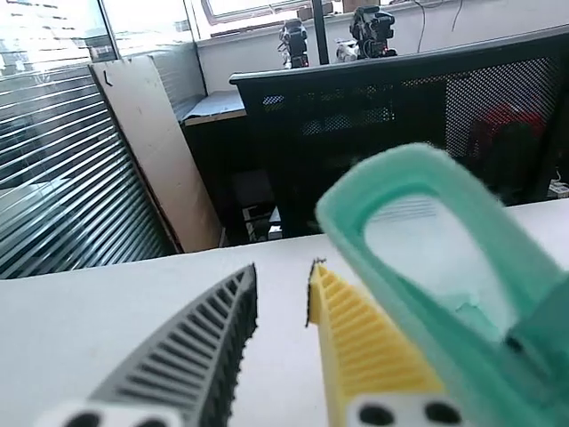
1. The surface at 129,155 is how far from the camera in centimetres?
~104.9 centimetres.
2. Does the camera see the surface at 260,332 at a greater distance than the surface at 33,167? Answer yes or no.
No.
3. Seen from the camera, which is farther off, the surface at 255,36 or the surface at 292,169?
The surface at 255,36.
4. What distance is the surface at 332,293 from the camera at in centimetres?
~11.2 centimetres.
